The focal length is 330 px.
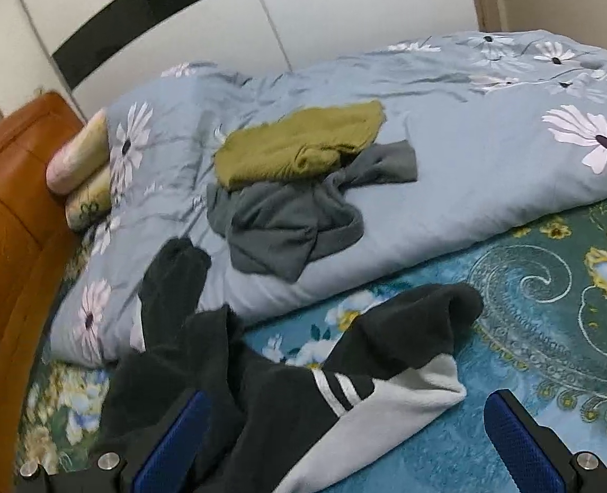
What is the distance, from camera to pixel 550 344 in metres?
0.242

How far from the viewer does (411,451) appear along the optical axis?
9.29 inches

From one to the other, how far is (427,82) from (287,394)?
0.802 metres

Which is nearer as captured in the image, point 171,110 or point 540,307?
point 540,307

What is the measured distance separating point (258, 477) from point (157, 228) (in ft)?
1.562

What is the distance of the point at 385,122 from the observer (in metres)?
0.596

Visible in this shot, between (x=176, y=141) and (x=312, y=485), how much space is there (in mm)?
767

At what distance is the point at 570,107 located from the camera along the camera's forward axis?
1.336 ft

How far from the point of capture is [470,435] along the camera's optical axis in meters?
0.222

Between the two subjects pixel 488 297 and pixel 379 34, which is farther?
pixel 379 34

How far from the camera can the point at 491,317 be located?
11.52 inches

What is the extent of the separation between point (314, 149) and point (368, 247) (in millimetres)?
158

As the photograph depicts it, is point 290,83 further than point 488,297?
Yes

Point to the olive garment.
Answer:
(294, 144)

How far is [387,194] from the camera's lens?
1.424ft

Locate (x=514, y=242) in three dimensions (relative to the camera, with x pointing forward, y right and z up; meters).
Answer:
(0.344, 0.258, 0.013)

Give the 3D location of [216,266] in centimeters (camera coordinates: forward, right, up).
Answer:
(46.1, -12.6, -2.6)

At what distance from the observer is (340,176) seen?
0.449 metres
